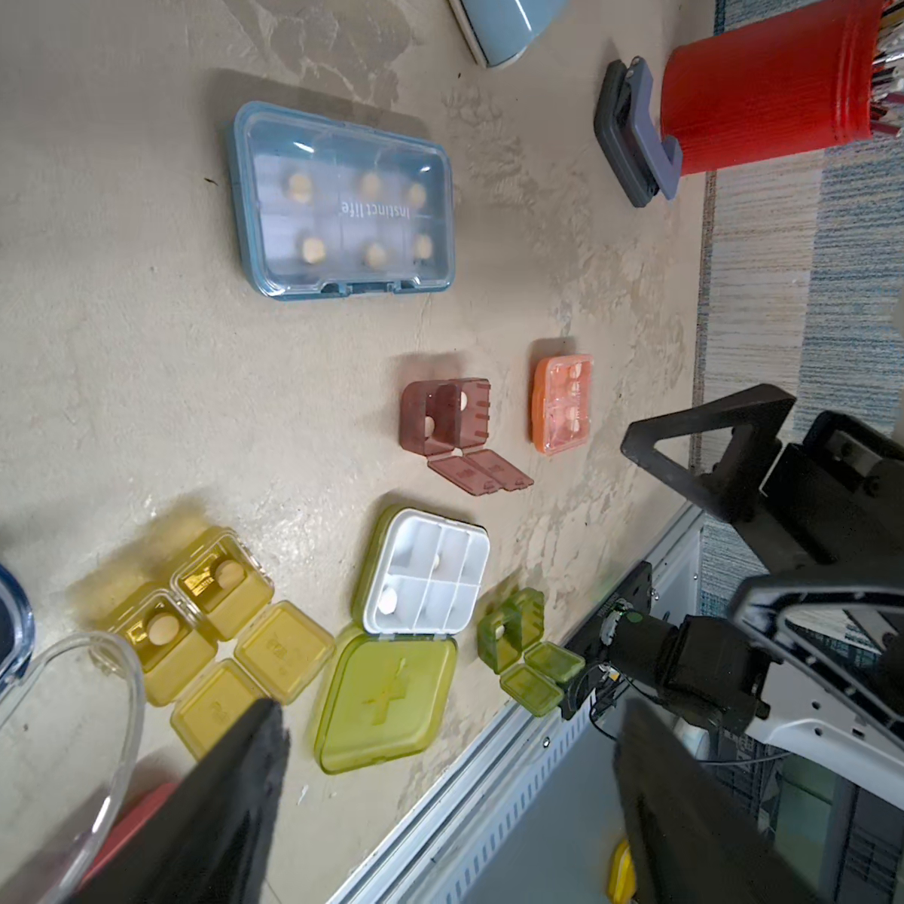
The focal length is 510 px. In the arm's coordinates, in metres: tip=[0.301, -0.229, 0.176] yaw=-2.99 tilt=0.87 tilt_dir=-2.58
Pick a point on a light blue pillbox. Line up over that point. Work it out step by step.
Light blue pillbox: at (338, 205)
Where the gripper would land: (169, 533)
Offset right in the picture ≈ 0.070 m
Offset up in the picture ≈ 0.123 m
Picture right, in the arm's axes = (cos(yaw), sin(yaw)) = (cos(-2.99), sin(-2.99)) = (-0.989, -0.151)
Picture up, in the arm's axes = (-sin(yaw), cos(yaw)) = (0.151, -0.989)
Move = offset right × picture right + offset up × picture up = 0.070 × (-0.989, -0.151) + 0.123 × (0.151, -0.989) = (-0.051, -0.132) m
Target = tip + move = (0.301, -0.229) + (-0.051, -0.132) = (0.250, -0.361) m
Distance to move = √((-0.051)² + (-0.132)²) = 0.142 m
Already lined up (within 0.02 m)? 0.142 ≥ 0.02, so no
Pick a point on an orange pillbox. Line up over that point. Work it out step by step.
Orange pillbox: at (560, 404)
Where the gripper would land: (169, 533)
Offset right in the picture ≈ 0.264 m
Offset up in the picture ≈ 0.028 m
Picture right, in the arm's axes = (cos(yaw), sin(yaw)) = (cos(-2.99), sin(-2.99)) = (-0.989, -0.151)
Picture up, in the arm's axes = (-sin(yaw), cos(yaw)) = (0.151, -0.989)
Move = offset right × picture right + offset up × picture up = 0.264 × (-0.989, -0.151) + 0.028 × (0.151, -0.989) = (-0.257, -0.068) m
Target = tip + move = (0.301, -0.229) + (-0.257, -0.068) = (0.044, -0.297) m
Distance to move = √((-0.257)² + (-0.068)²) = 0.266 m
Already lined up (within 0.02 m)? 0.266 ≥ 0.02, so no
